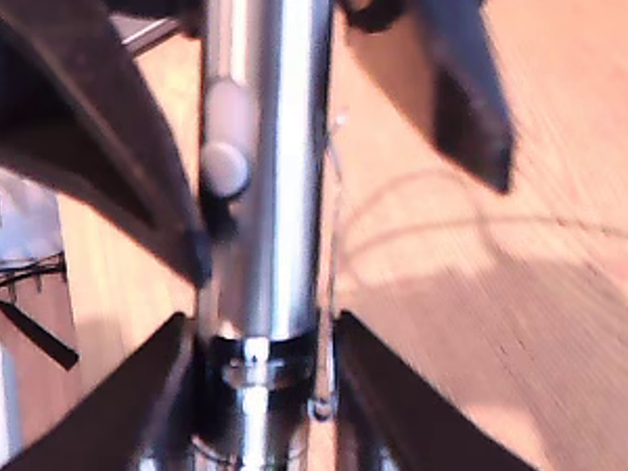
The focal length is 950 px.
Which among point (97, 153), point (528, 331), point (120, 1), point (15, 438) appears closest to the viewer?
point (97, 153)

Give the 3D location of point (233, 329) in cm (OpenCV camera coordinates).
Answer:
(-1.0, 1.1, 11.4)

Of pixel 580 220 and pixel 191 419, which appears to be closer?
pixel 191 419

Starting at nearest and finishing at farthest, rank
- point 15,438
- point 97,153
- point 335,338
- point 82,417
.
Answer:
1. point 82,417
2. point 335,338
3. point 97,153
4. point 15,438

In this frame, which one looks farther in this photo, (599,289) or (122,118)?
(599,289)

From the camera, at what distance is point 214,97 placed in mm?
108

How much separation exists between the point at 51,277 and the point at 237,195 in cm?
150.3

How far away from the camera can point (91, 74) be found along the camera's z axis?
0.400 feet

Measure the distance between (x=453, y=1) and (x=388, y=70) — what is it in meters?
0.028

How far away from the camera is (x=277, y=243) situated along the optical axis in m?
0.112

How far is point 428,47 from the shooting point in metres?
0.128

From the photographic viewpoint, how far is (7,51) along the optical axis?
0.160m

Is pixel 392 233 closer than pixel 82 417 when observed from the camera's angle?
No

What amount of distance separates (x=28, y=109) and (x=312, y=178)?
3.02 inches

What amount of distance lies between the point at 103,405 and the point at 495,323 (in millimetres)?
400

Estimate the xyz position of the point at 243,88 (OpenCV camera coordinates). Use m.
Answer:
(-0.008, -0.017, 0.106)

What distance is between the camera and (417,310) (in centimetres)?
49.9

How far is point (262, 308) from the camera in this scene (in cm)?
11.4

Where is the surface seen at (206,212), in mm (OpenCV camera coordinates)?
(-13, -3, 112)

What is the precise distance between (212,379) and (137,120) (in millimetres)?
33

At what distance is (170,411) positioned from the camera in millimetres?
107

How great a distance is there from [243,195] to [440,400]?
0.031m

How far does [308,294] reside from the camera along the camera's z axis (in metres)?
0.117
